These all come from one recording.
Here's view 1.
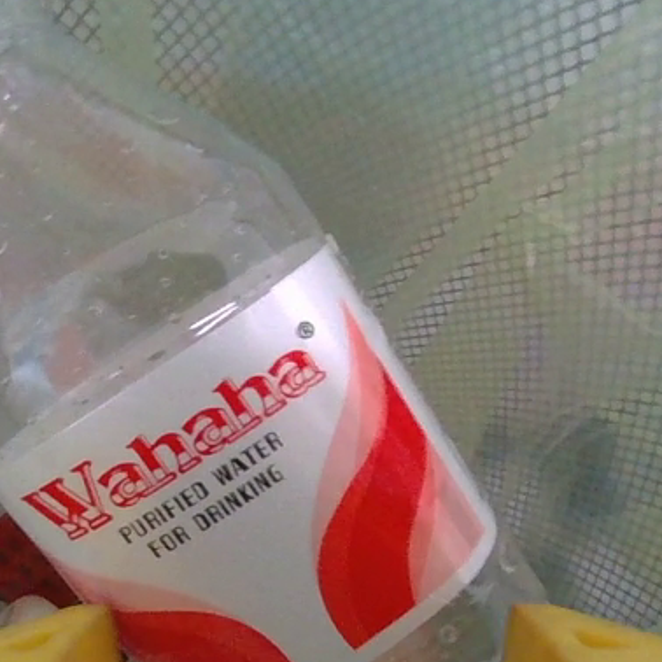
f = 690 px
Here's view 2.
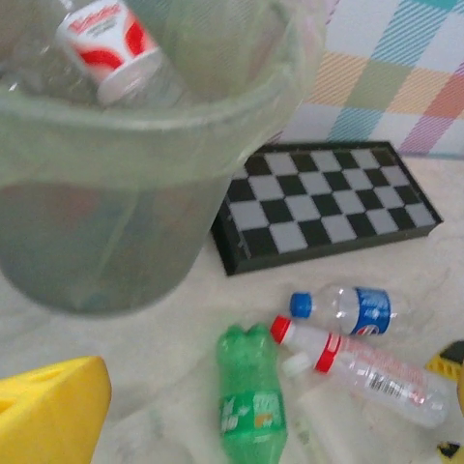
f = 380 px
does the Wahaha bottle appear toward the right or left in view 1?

left

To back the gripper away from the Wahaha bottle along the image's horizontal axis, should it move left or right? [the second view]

left

